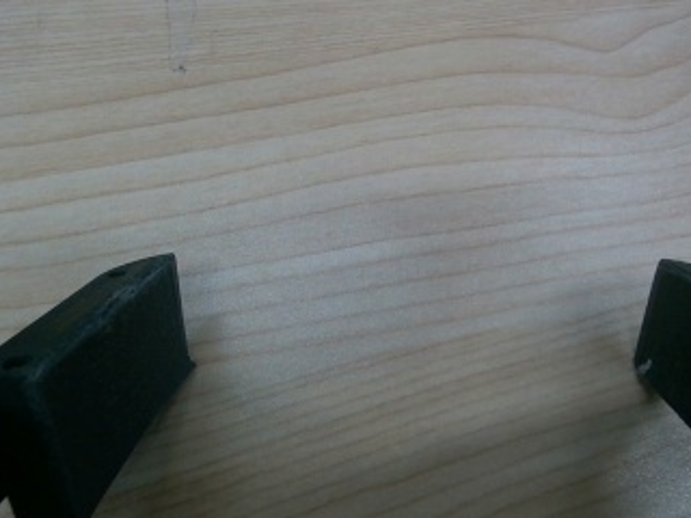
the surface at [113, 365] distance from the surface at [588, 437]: 84 mm
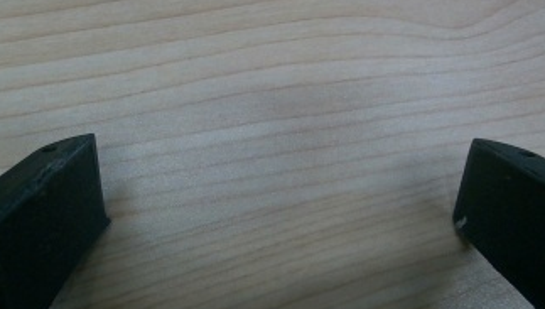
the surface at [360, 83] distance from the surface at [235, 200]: 53 mm
